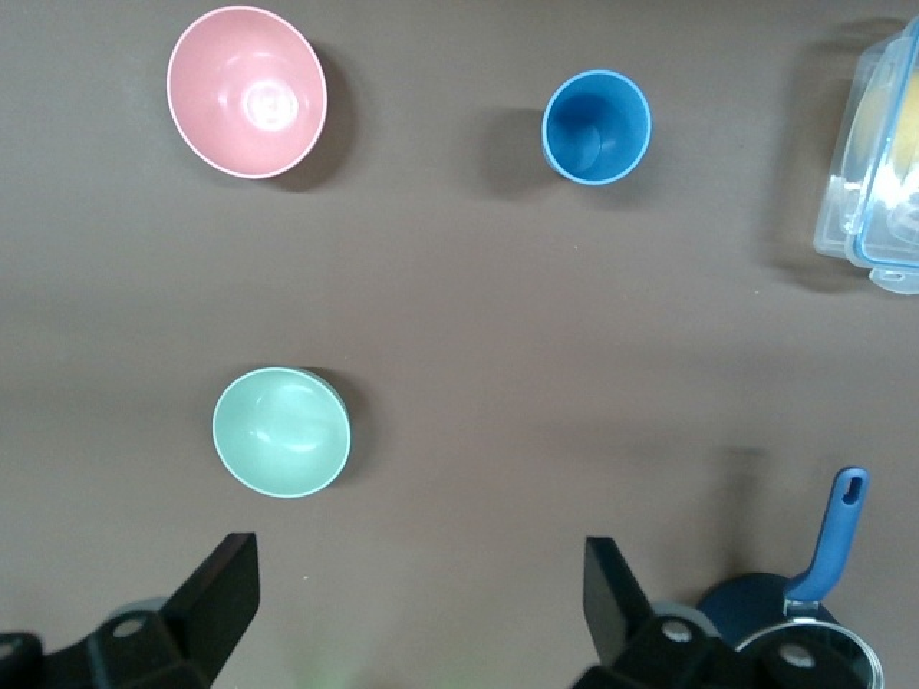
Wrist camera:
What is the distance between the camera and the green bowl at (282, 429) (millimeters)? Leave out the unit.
588

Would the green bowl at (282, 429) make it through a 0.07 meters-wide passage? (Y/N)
N

